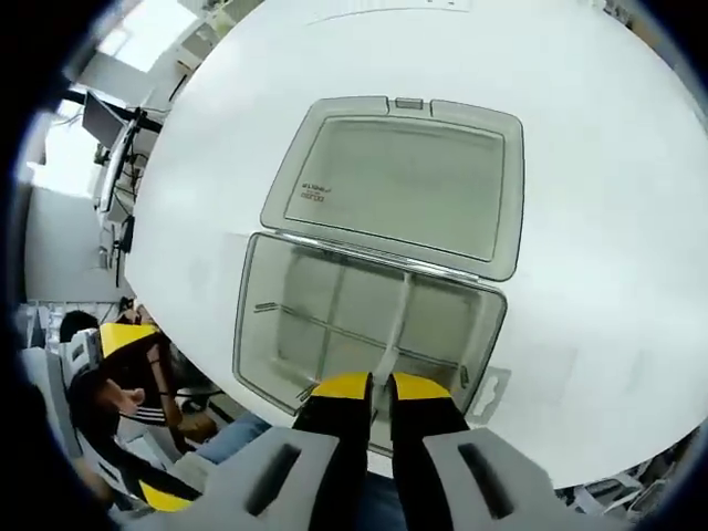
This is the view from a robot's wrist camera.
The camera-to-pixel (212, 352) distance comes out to 218 millimetres.
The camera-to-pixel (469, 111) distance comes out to 125 millimetres.
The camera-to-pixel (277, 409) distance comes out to 189 millimetres.
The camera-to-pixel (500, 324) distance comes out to 101 millimetres.
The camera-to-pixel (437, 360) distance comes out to 152 millimetres.
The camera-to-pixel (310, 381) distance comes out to 178 millimetres.
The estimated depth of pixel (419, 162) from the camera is 147 millimetres.
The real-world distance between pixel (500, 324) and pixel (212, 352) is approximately 288 millimetres.
